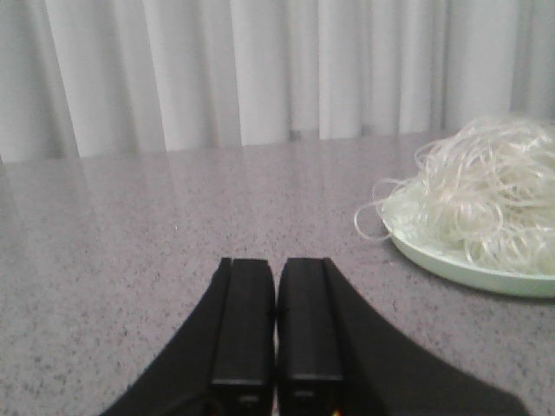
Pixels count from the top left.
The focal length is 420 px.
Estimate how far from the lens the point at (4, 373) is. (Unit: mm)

About 243 mm.

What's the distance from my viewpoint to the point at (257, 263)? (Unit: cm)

11.0 cm or so.

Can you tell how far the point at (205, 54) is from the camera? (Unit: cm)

Roughly 70.8 cm from the viewpoint.

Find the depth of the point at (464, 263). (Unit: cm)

28.0 cm.

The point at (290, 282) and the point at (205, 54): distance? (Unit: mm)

It's about 664 mm.

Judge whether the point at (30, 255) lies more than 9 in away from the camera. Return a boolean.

True

